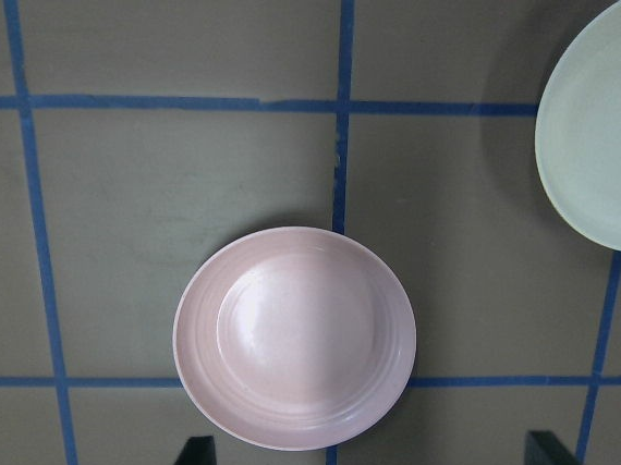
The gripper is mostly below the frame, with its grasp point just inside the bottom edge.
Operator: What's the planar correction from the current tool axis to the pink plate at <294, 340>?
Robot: left: 4.2 centimetres / down: 4.1 centimetres
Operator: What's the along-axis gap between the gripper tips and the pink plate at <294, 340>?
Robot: roughly 28.5 centimetres
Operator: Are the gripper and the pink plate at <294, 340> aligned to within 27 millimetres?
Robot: nope
